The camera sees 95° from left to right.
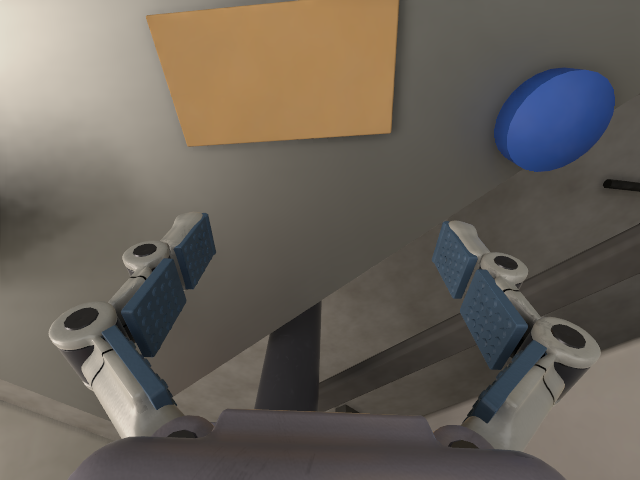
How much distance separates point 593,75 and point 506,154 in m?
0.09

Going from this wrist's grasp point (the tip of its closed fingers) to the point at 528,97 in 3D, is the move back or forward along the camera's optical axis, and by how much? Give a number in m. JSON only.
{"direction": "forward", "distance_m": 0.137}

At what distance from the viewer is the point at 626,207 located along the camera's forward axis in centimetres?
119.3

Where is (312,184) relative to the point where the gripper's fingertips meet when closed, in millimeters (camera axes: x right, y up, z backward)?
(-11, 67, -223)

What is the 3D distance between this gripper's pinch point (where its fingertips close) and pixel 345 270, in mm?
305

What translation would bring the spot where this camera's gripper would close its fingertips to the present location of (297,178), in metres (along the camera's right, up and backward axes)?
(-0.030, 0.073, -0.219)

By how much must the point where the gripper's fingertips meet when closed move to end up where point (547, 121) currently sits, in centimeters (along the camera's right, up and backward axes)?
(21.1, 10.9, -13.4)

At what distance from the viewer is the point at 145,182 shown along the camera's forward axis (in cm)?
36.8

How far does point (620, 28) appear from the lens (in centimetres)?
26.8

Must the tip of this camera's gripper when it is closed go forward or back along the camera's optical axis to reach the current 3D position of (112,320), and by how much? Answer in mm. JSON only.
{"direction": "back", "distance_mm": 58}

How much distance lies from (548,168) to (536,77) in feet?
0.30

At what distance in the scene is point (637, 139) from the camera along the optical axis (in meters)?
1.04

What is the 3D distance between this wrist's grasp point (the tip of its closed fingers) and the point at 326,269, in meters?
0.30

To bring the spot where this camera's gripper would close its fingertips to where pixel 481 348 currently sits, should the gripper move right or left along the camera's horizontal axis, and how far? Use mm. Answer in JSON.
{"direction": "right", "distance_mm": 53}

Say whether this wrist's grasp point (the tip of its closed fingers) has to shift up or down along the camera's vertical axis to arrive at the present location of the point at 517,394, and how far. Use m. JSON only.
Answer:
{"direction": "down", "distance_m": 0.037}

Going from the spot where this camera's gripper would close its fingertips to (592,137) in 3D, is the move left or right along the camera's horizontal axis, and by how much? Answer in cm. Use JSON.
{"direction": "right", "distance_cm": 26.0}

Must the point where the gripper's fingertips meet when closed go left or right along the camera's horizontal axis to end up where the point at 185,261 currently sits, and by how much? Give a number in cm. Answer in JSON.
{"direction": "left", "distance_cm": 5.5}

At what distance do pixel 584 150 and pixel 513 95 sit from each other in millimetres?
89

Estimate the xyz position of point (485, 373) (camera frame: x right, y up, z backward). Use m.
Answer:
(1.052, -0.849, -1.863)

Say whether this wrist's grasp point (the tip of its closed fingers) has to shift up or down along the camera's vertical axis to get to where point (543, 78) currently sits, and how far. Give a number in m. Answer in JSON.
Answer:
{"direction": "up", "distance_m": 0.151}
